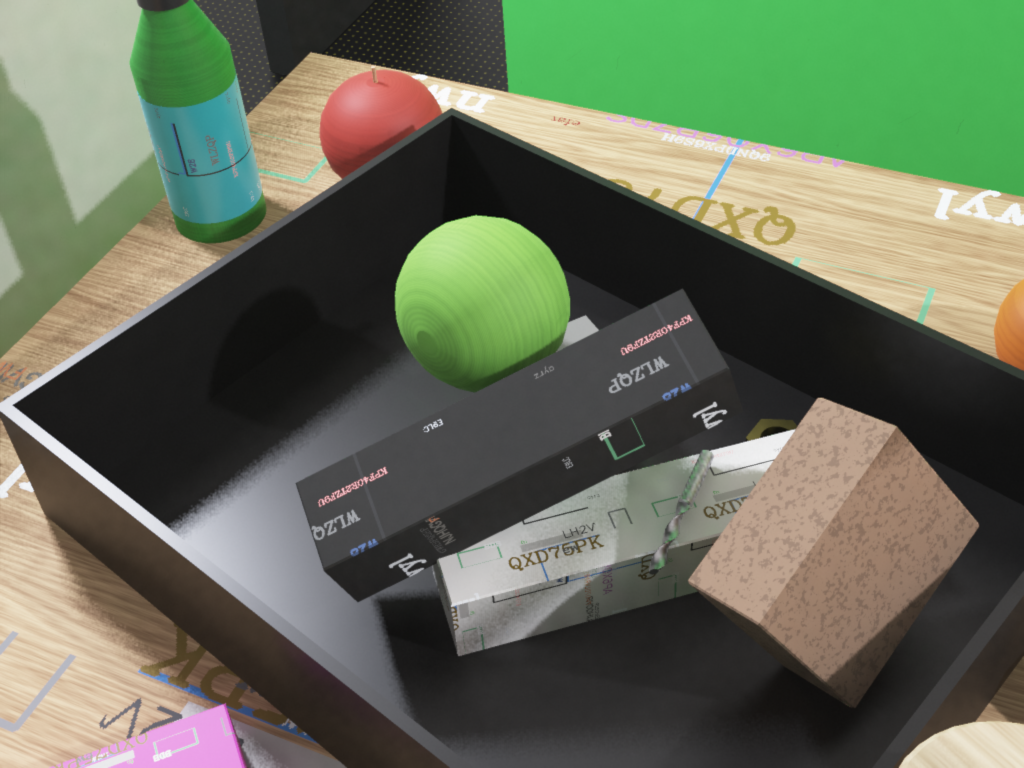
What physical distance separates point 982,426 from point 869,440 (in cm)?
13.0

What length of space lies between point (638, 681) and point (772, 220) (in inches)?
12.91

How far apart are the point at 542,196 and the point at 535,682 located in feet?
0.934

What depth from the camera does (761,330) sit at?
69.6 cm

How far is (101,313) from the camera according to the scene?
78.2 cm

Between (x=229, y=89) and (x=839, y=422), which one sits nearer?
(x=839, y=422)

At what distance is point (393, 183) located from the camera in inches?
29.84

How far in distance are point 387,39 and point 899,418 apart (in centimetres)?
177.7

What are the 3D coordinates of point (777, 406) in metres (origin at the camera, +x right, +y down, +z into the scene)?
(0.133, 0.011, 0.695)

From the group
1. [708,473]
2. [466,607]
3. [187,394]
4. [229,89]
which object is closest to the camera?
[466,607]

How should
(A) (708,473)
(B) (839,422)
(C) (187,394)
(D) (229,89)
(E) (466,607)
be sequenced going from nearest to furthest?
1. (B) (839,422)
2. (E) (466,607)
3. (A) (708,473)
4. (C) (187,394)
5. (D) (229,89)

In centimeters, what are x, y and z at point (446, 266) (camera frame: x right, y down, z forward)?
(-2.8, -5.1, 59.6)

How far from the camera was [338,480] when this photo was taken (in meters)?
0.584

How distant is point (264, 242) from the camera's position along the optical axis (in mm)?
701

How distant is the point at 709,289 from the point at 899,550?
20.5 cm

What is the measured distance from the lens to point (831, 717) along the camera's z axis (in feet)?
1.861

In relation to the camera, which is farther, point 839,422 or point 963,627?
point 963,627

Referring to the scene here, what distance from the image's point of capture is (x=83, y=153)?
0.976 meters

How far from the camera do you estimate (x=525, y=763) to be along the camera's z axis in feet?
1.838

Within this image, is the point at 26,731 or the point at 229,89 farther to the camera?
the point at 229,89

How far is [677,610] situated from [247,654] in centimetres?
18.7

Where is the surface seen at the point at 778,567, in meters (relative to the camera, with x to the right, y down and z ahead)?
(0.100, 0.069, 0.519)

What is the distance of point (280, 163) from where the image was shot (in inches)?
34.51
